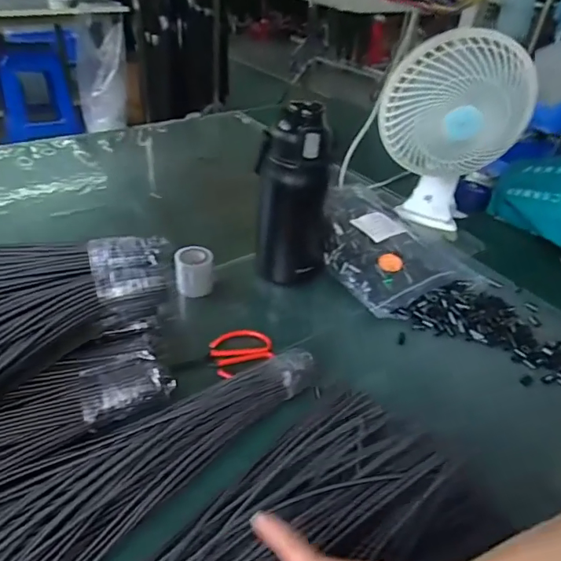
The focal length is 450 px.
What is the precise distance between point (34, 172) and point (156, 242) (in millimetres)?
556

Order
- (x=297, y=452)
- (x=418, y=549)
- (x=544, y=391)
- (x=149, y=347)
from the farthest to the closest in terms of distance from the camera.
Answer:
1. (x=544, y=391)
2. (x=149, y=347)
3. (x=297, y=452)
4. (x=418, y=549)

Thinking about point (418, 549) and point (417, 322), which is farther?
point (417, 322)

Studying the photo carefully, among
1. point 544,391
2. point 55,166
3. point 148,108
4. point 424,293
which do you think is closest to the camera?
point 544,391

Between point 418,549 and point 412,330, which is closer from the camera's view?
point 418,549

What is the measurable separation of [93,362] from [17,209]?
43.4 cm

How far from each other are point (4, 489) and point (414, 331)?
0.460m

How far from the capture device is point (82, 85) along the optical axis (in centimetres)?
249.3

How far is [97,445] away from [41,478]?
46 millimetres

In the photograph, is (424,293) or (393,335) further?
(424,293)

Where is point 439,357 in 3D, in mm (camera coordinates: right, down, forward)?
(197, 95, 561)

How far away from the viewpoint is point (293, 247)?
625mm

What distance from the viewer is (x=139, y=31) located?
2024mm

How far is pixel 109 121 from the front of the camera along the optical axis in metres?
2.535

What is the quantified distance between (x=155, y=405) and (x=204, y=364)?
89 mm

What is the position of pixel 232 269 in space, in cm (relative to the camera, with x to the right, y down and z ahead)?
(-7.0, -1.5, 65.7)

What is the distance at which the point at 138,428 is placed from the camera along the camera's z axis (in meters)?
0.390

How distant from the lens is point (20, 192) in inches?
31.47

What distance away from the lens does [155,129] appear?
44.25 inches

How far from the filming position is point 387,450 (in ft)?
1.366

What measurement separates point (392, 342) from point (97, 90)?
2.471 meters

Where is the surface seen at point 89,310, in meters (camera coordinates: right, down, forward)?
(-0.178, 0.028, 0.423)

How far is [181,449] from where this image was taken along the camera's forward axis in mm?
391
